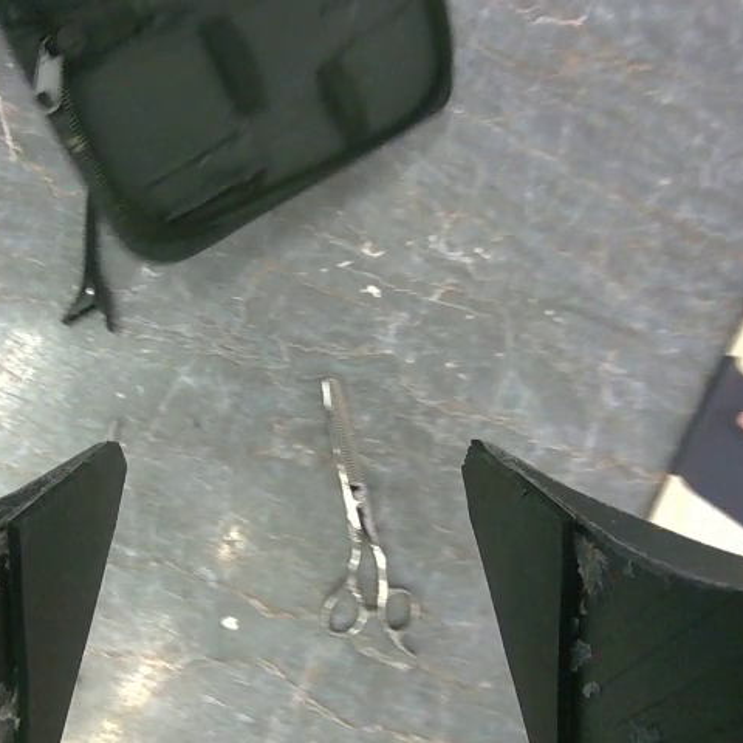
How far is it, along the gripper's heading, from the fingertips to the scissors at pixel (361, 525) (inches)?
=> 3.1 in
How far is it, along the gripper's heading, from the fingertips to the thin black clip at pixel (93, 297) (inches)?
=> 6.4 in
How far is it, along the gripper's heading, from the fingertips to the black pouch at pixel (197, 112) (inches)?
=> 7.5 in
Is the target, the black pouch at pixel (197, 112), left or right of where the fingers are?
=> Left
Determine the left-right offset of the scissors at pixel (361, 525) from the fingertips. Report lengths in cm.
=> Right: 3.7 cm
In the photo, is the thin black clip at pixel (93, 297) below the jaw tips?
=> No
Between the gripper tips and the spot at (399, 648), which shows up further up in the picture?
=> The gripper tips
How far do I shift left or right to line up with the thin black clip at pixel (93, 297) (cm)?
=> Left: 10.9 cm
